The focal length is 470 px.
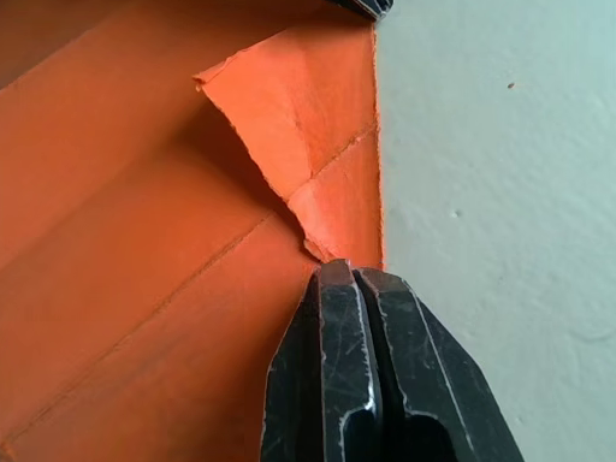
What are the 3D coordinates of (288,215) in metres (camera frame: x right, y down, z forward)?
(-0.005, -0.004, 0.111)

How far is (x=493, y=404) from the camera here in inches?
2.45

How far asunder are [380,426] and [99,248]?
0.085 metres

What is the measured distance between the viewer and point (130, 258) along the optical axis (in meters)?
0.114

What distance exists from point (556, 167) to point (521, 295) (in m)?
0.031

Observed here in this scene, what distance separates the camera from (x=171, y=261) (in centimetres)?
11.1

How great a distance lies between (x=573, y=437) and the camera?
8.7 centimetres

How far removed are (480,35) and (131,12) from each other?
0.353 ft

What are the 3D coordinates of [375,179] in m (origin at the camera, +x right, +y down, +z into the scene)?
(0.017, -0.013, 0.115)

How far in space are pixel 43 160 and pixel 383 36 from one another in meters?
0.103

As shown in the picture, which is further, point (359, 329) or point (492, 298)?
point (492, 298)

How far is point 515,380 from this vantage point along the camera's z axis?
0.093 m

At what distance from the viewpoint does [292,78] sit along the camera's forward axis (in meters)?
0.127

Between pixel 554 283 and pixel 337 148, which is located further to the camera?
pixel 337 148

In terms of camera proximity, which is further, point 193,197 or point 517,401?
point 193,197

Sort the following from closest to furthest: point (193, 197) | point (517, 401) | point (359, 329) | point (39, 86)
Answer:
1. point (359, 329)
2. point (517, 401)
3. point (193, 197)
4. point (39, 86)

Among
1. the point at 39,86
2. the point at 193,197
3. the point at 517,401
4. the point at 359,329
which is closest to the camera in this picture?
the point at 359,329

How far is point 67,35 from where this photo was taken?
15.2cm

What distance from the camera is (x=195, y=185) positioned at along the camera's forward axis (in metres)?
0.118

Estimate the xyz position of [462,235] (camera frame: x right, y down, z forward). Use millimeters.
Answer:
(35, 1, 106)

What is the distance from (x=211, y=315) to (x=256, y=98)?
54mm

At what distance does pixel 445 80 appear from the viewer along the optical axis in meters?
0.119

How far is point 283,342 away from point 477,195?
0.200 ft
